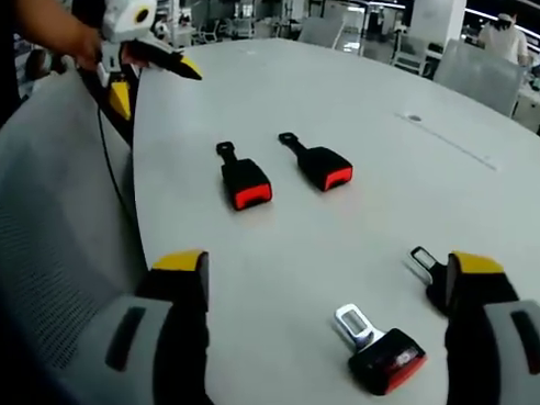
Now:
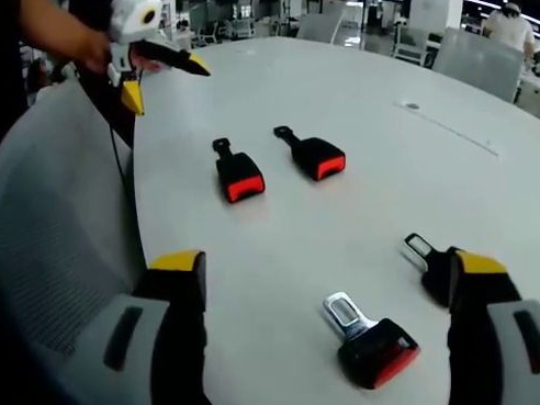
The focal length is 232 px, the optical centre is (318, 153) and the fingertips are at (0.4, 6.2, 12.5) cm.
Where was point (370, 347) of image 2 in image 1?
[380, 356]
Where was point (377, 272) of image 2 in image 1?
[383, 284]
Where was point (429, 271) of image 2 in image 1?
[433, 283]
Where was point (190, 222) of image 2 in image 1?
[194, 227]
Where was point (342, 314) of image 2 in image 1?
[353, 325]
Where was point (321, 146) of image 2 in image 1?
[328, 156]
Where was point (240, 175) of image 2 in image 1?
[247, 182]
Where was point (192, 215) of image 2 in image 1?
[196, 221]
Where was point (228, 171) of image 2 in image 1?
[234, 177]
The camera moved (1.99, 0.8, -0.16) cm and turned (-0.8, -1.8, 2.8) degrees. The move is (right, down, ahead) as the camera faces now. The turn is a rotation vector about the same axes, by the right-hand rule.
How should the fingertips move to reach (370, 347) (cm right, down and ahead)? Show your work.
Same point in image 1: (380, 356)
Lens distortion: too large to triangulate
Estimated depth ~ 11.6 cm
Right of the camera ~ 3.6 cm
Down from the camera ~ 13.5 cm
Offset = (right, down, depth) - fingertips = (3.6, 13.5, 11.6) - (0.4, 6.2, 12.5) = (3.2, 7.3, -0.9) cm
Would closing now pinch that exact spot? no
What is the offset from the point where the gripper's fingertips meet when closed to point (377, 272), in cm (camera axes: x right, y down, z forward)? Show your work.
Same point in image 1: (383, 284)
Lens distortion: too large to triangulate
Estimated depth ~ 19.7 cm
Right of the camera ~ 5.6 cm
Down from the camera ~ 11.5 cm
Offset = (right, down, depth) - fingertips = (5.6, 11.5, 19.7) - (0.4, 6.2, 12.5) = (5.2, 5.3, 7.2) cm
Would closing now pinch that exact spot? no
